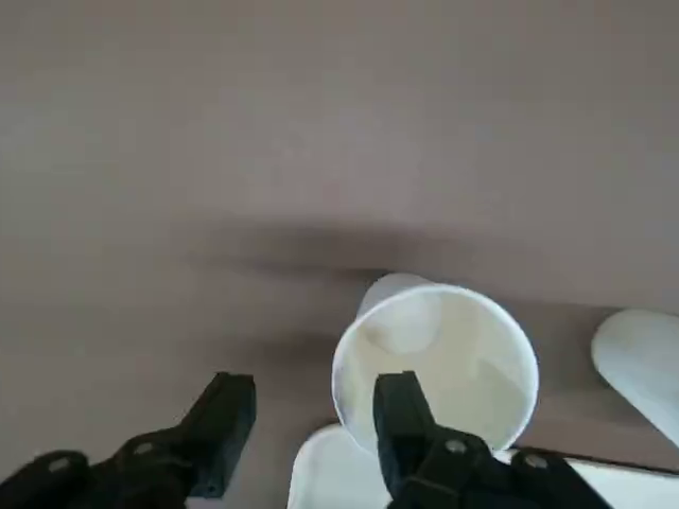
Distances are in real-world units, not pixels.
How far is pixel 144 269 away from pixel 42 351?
0.294ft

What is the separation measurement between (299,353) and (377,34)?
0.201m

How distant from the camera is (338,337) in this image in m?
0.263

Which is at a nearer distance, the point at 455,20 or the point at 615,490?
the point at 455,20

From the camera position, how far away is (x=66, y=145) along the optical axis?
0.251m

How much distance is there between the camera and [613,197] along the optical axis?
0.249 m

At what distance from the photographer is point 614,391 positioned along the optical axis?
264 millimetres

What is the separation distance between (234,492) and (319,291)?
0.152 metres

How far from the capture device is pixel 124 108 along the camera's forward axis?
0.811ft

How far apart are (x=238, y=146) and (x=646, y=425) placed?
0.317 meters

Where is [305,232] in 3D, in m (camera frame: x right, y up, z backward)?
(-0.023, 0.016, -0.255)

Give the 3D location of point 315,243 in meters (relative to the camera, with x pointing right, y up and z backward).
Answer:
(-0.017, 0.010, -0.255)

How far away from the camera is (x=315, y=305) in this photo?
260mm

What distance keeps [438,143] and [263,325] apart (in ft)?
0.513

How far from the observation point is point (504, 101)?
9.58 inches

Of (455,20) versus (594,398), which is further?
(594,398)

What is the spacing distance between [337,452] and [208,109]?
9.11 inches

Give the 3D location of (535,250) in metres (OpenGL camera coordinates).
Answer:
(0.119, 0.005, -0.254)

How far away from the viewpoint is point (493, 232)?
25.3 cm

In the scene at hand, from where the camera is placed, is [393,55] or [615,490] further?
[615,490]

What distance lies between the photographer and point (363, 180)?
0.821 ft
